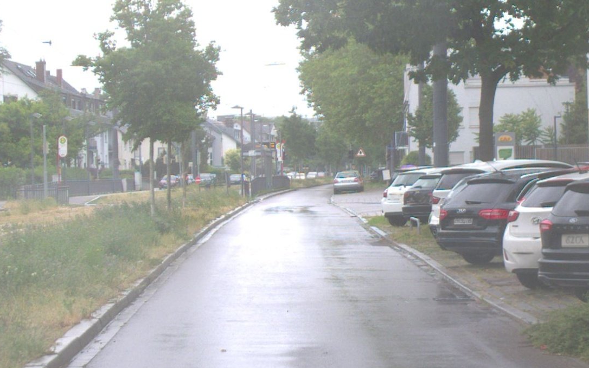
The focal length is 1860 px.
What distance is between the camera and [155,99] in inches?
1655

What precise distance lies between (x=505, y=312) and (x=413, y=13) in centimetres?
2150

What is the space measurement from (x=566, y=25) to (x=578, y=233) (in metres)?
25.4

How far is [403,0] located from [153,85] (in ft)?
20.0

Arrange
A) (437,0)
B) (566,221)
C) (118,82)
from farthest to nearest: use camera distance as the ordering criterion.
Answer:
(118,82) → (437,0) → (566,221)

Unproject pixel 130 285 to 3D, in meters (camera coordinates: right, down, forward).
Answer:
(-1.96, 1.21, 22.23)

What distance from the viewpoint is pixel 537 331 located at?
17494 millimetres

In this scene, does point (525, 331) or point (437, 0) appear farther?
point (437, 0)

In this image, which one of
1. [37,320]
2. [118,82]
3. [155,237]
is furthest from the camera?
[118,82]

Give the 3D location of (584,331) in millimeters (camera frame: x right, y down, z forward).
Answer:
(2439, 1237, 15670)

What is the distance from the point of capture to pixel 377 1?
137ft

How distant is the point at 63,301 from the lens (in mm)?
19421

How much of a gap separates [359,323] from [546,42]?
79.6 ft

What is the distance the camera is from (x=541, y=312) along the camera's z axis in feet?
65.0

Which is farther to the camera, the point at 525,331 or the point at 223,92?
the point at 223,92

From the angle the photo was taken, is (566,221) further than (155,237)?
No

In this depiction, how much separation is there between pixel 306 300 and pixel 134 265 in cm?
313

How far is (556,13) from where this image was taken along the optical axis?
42163 mm

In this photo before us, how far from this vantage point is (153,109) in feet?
140

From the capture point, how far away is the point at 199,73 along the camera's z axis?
1698 inches

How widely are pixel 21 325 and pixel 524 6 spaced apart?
27350 mm

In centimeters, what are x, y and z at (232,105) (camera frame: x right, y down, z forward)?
(-185, -236, 5600)

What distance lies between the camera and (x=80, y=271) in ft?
71.9
